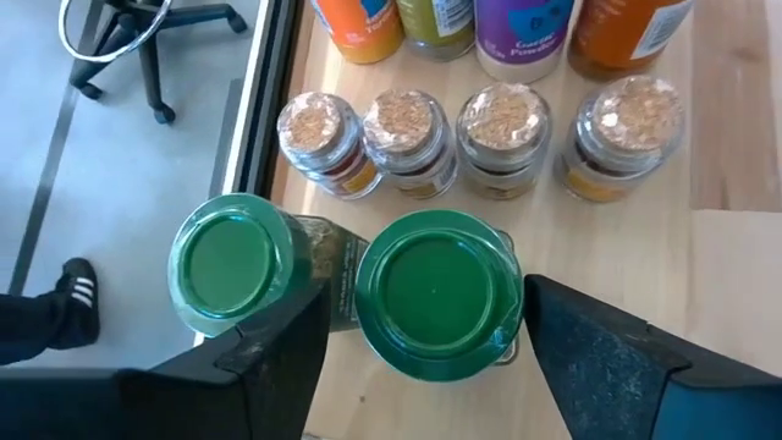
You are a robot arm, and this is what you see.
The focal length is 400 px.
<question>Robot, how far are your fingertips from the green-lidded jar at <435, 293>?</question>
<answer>1.0 centimeters</answer>
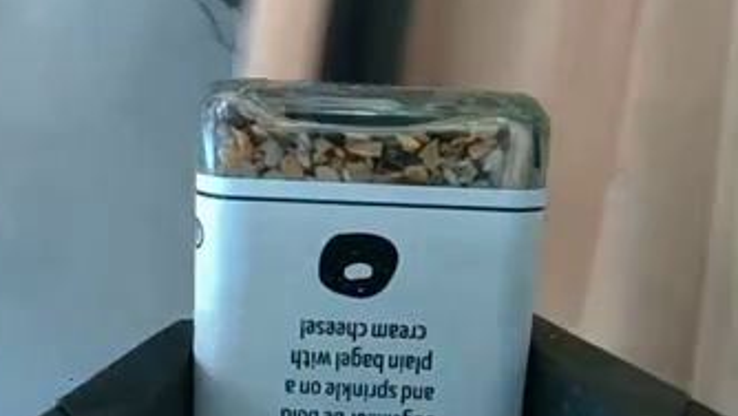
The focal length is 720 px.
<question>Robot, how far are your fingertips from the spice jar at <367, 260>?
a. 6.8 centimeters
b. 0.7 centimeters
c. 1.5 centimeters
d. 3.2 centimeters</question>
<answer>d. 3.2 centimeters</answer>
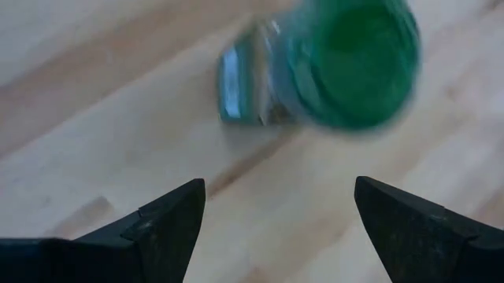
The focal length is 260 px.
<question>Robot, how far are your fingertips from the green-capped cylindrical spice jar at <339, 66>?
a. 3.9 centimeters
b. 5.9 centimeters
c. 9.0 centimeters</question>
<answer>b. 5.9 centimeters</answer>
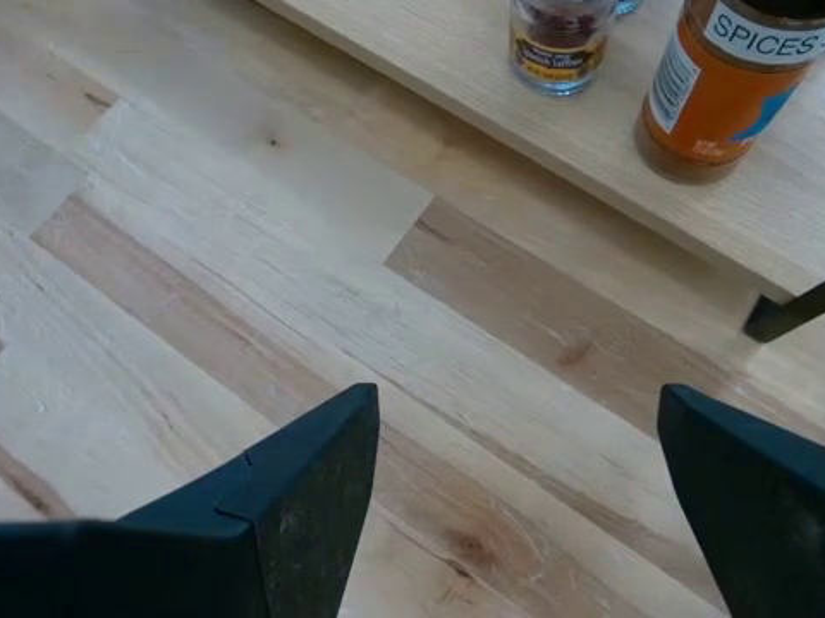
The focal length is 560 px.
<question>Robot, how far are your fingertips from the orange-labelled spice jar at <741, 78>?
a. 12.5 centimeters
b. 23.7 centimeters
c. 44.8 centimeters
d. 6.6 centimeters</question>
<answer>a. 12.5 centimeters</answer>
